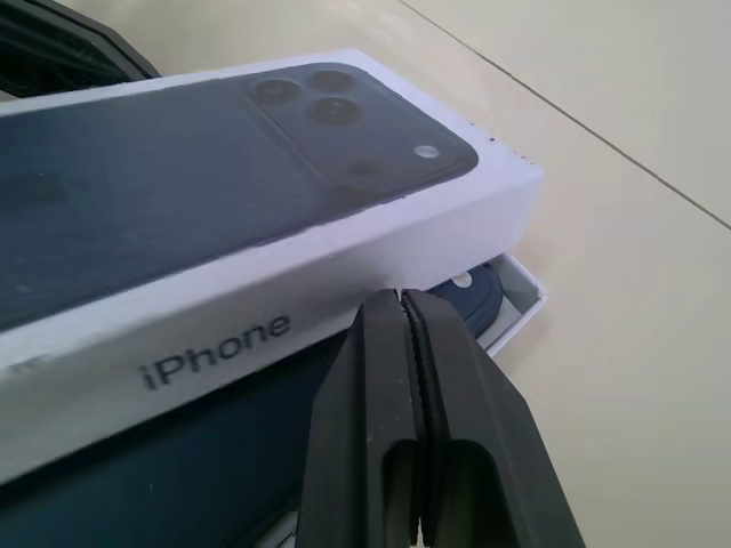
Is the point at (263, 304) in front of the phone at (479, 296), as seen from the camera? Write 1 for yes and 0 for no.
1
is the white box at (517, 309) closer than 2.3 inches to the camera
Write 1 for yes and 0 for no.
0
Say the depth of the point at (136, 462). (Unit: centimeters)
Roughly 8.4 centimeters.
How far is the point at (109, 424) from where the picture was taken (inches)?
Roughly 3.2 inches.
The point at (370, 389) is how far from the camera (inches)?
Roughly 2.5 inches.
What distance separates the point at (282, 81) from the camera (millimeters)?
Roughly 139 millimeters.
